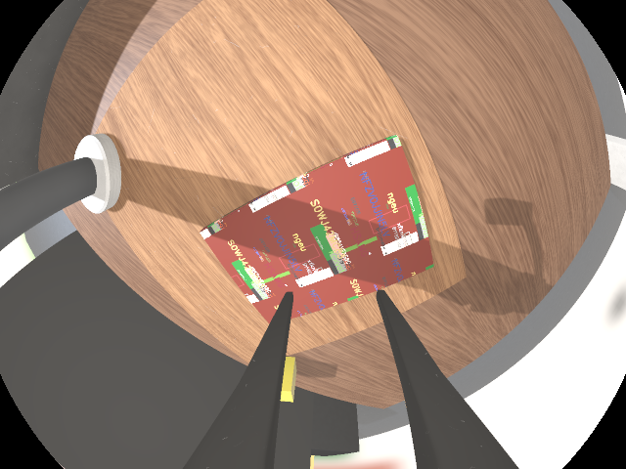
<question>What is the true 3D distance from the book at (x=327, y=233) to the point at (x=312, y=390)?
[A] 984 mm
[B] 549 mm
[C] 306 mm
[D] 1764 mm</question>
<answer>[C]</answer>
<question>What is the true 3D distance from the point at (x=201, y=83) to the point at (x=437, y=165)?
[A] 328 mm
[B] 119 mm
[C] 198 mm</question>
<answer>[C]</answer>
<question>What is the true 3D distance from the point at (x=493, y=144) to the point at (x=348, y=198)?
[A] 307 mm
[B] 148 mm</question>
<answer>[B]</answer>
